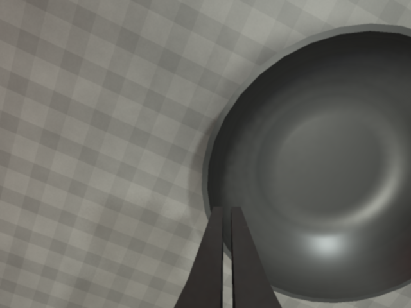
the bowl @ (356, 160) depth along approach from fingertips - 2.8 in
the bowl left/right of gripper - right
